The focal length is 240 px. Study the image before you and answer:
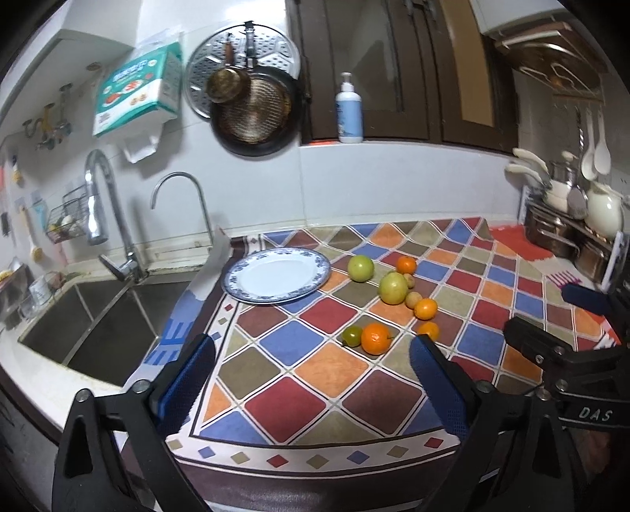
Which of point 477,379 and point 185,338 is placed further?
point 185,338

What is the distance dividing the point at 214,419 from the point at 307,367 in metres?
0.134

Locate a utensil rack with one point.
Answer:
(571, 213)

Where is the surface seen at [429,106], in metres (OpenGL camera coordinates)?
(0.336, 0.459, -0.520)

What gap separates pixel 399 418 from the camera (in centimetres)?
20.6

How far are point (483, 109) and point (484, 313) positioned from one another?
66.3 cm

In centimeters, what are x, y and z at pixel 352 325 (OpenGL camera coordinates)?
(5.5, -7.9, -31.9)

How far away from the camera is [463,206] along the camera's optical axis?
596mm

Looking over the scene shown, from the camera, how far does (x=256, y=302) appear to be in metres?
0.397

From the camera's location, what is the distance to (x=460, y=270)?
17.57 inches

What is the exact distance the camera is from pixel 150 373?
283mm

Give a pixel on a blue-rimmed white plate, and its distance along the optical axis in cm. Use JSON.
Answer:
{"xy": [276, 276], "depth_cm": 49.1}

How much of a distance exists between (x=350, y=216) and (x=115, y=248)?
776 millimetres

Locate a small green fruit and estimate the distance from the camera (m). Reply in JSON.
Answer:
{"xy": [351, 335], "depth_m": 0.304}

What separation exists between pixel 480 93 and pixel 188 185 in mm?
931

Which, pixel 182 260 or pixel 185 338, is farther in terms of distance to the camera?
pixel 182 260

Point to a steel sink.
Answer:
(85, 315)

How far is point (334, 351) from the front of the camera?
30.6 cm

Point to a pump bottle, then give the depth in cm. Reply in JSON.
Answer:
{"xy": [349, 112], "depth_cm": 48.9}

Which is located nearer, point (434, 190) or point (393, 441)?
point (393, 441)

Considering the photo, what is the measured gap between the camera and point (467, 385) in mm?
64

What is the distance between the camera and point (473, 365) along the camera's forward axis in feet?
0.805
